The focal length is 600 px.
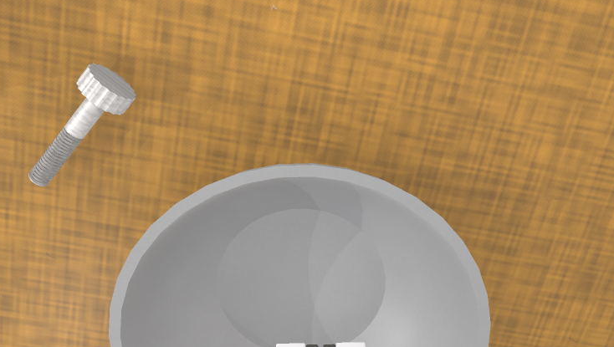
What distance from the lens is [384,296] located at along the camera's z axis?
0.189 meters

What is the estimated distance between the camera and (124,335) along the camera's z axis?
16.0 cm

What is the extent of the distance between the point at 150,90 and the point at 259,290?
0.228ft

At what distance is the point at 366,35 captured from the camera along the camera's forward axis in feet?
0.539

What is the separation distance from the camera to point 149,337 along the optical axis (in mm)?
171

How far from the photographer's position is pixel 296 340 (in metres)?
0.194

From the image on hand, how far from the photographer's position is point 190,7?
0.530 ft

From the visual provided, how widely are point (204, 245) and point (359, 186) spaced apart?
0.168 feet

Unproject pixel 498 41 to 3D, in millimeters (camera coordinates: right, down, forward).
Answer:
(53, -37, 165)

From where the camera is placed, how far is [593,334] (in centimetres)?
19.9

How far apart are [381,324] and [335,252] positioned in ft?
0.096

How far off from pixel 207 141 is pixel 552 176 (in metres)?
0.104

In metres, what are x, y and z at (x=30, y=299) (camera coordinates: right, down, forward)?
(-0.088, 0.040, 0.193)

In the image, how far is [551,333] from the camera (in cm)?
19.9
